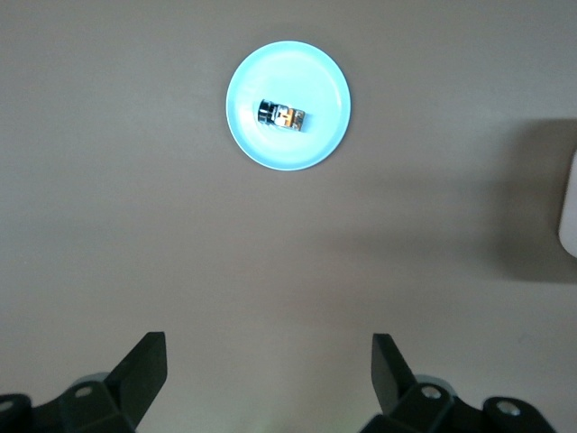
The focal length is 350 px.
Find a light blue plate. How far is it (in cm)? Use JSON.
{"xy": [297, 149], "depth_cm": 54.5}
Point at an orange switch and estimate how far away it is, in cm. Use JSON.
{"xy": [281, 114], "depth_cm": 50.5}
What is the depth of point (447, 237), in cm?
56.5
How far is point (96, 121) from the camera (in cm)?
55.9
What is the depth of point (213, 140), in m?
0.56
